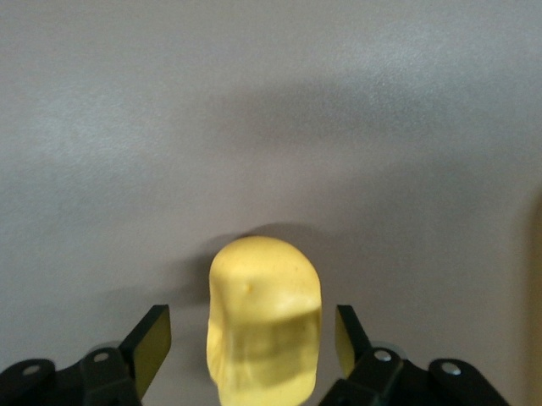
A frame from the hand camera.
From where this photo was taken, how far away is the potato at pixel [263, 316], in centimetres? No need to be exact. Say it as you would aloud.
Thirteen centimetres.
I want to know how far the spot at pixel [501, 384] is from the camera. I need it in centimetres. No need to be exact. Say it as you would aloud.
Twenty centimetres.
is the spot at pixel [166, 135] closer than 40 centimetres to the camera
Yes.
